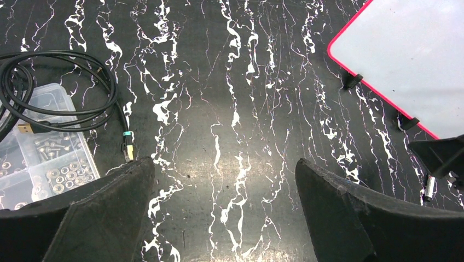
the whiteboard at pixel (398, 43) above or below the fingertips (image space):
above
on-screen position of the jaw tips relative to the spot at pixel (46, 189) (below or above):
above
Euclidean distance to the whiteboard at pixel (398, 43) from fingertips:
44.3 cm
